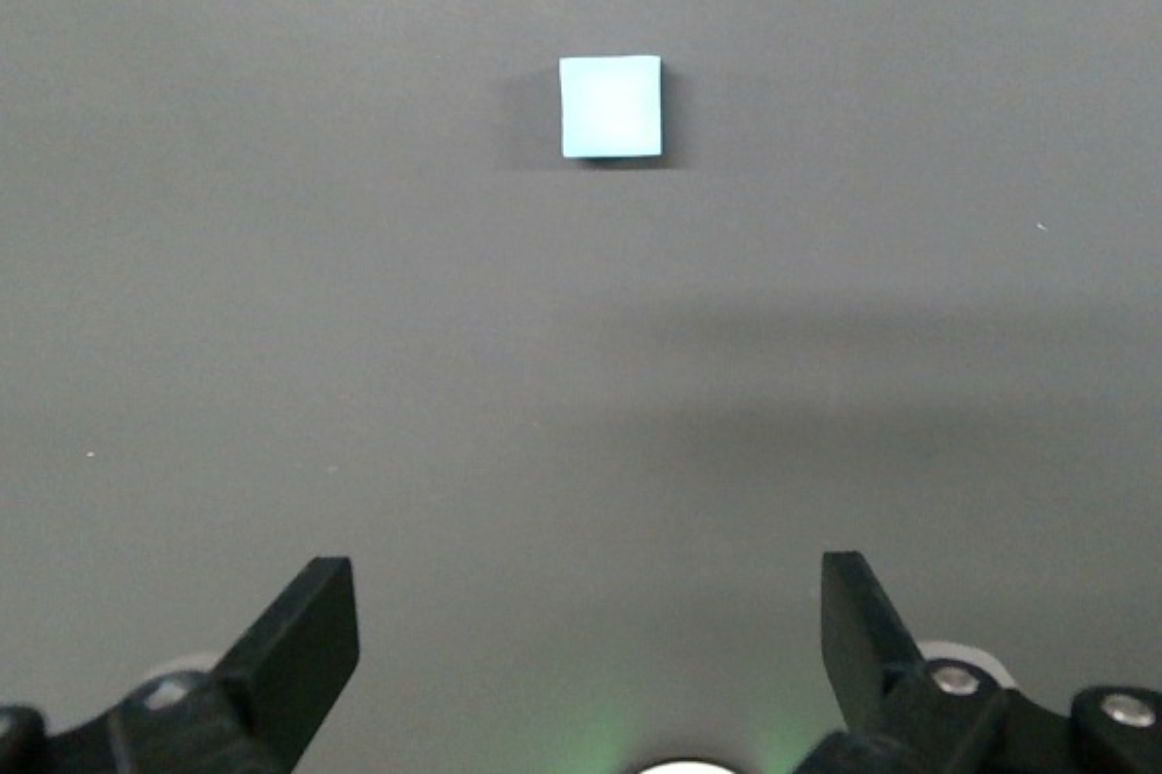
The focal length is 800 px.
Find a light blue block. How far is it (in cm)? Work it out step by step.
Location: (609, 93)
Edges: (609, 59), (612, 158)
Apparent span = √((612 − 609)² + (158 − 59)²) = 99 px
Actual span ≈ 5.9 cm
Depth = focal length × actual span / apparent span = 800 × 5.9 / 99 = 47.7 cm
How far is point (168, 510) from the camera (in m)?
0.619
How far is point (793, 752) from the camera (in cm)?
66.8
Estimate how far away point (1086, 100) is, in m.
0.538
